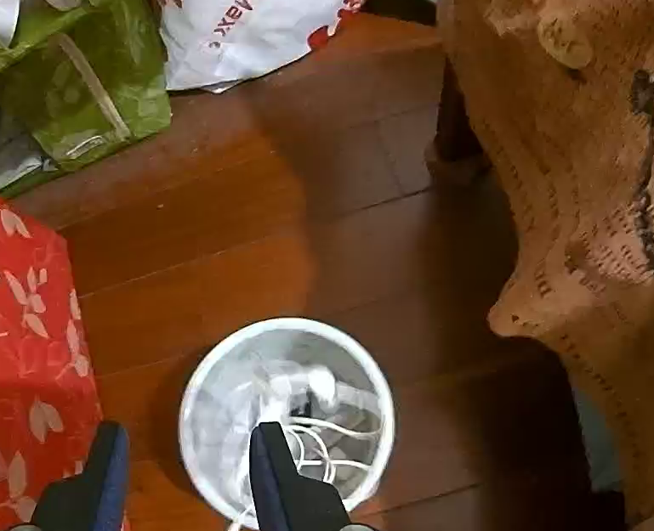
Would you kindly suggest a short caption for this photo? Looking down at a wooden floor and nearby household items
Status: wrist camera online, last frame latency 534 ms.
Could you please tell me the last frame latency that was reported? 534 ms
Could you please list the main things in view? Bin with white cords, bags, red leaf-patterned item, brown fabric, wooden floor
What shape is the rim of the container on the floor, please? The rim of the container is round.
whats closer to the camera the red flowered box at column 1, row 302 or the point at column 285, row 395 The red flowered box
The white shopping bag at column 247, row 2 vs the small white bin at column 197, row 382: how much deeper into the scene is the first in millimetres? Approximately 213 mm
